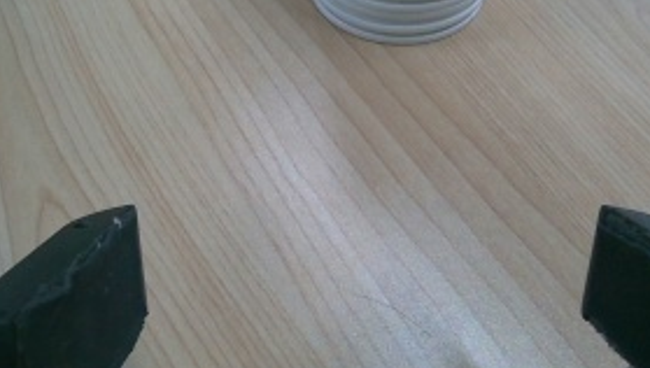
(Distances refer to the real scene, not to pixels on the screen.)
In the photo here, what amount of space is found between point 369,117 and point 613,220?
0.103 metres

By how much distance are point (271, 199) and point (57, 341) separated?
10.1 cm

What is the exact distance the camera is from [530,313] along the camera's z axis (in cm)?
14.3

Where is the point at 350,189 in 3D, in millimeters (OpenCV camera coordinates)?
(8, 2, 165)

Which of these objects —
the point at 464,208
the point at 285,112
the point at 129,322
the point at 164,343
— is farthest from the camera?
the point at 285,112

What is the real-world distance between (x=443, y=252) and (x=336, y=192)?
0.039m

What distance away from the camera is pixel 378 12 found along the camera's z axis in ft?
0.620

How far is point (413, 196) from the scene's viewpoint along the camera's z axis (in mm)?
163

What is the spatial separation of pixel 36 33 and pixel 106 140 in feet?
0.222

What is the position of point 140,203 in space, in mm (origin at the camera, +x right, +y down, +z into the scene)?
(-59, 6, 162)

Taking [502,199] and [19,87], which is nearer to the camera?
[502,199]

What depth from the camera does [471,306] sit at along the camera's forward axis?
0.144m

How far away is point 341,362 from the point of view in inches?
5.36

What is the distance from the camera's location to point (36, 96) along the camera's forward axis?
186 mm

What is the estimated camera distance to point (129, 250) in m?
0.087

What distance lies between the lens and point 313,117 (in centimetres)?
18.0

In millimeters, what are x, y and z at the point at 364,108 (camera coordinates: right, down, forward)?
(14, -27, 183)

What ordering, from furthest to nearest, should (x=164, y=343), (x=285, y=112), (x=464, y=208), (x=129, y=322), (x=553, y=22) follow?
(x=553, y=22) → (x=285, y=112) → (x=464, y=208) → (x=164, y=343) → (x=129, y=322)

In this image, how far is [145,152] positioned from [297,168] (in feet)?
0.173

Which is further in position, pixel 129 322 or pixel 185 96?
pixel 185 96

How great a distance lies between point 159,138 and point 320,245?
69 mm

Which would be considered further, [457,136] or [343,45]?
[343,45]

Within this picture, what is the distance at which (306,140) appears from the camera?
0.175 meters
